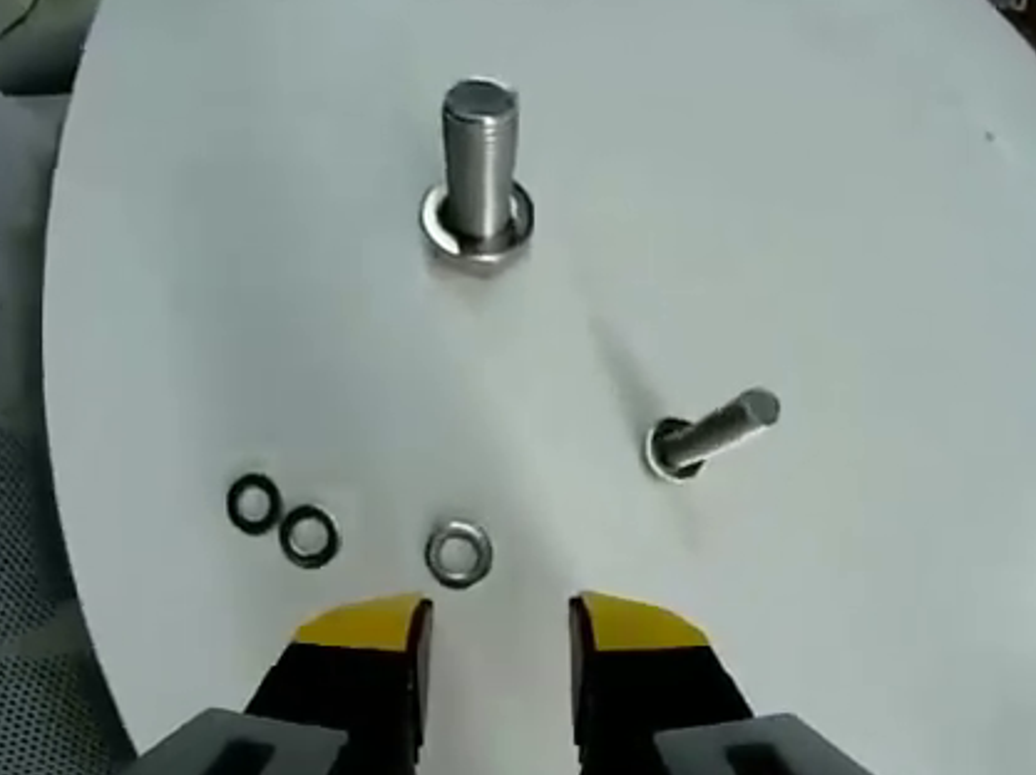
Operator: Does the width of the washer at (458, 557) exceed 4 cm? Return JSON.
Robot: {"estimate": false}
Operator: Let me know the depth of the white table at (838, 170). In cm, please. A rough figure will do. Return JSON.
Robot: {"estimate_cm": 20}
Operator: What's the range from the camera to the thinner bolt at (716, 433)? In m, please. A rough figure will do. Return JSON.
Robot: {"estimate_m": 0.12}
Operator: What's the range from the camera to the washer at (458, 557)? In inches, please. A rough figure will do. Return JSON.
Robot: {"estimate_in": 6}
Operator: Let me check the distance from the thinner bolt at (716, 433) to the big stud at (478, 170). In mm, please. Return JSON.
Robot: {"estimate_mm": 90}
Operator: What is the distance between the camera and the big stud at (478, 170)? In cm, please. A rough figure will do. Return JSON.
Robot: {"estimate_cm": 13}
